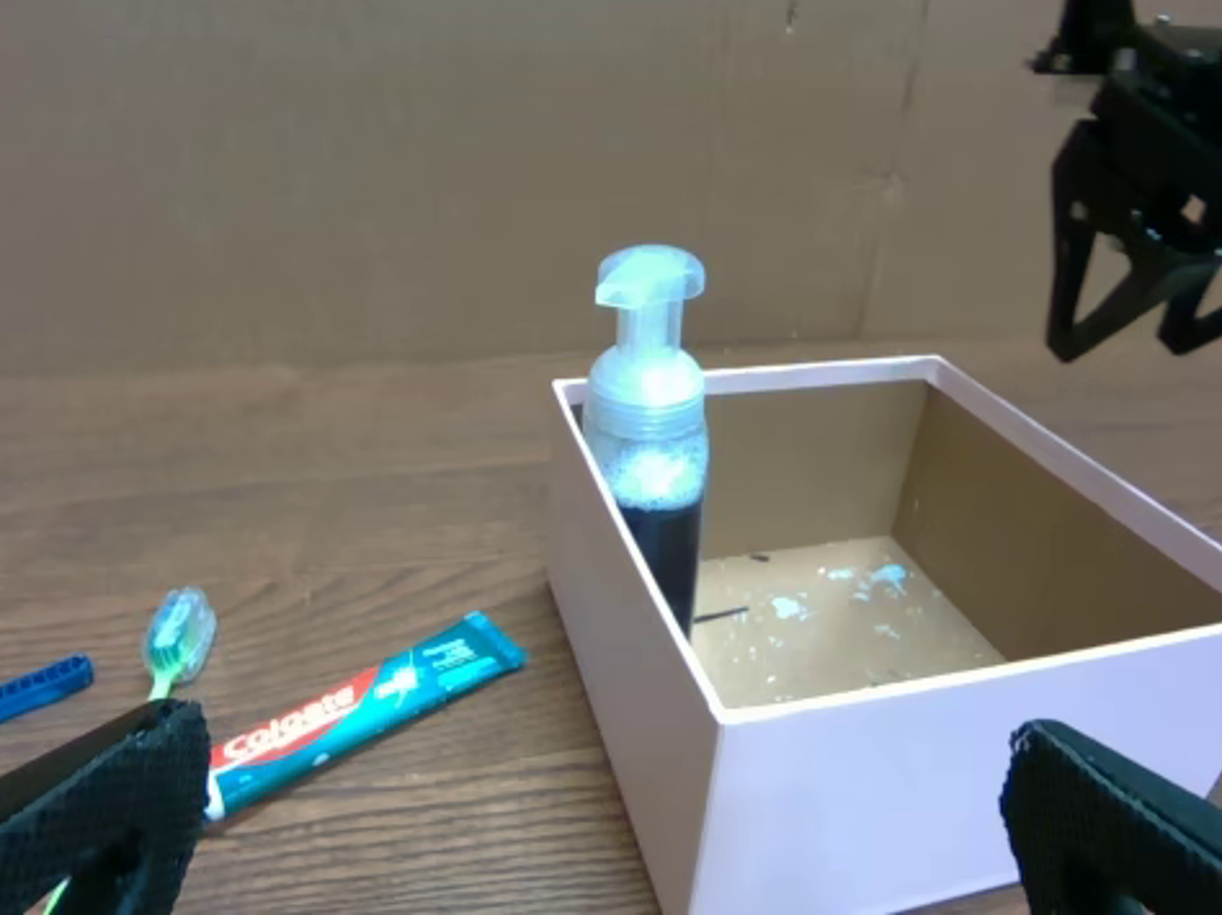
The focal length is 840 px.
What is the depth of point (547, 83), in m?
0.533
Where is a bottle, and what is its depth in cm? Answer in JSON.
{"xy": [643, 408], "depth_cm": 28.4}
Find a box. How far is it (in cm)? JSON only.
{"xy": [810, 777], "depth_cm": 21.0}
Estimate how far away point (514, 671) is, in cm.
33.9
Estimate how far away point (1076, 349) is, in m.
0.323
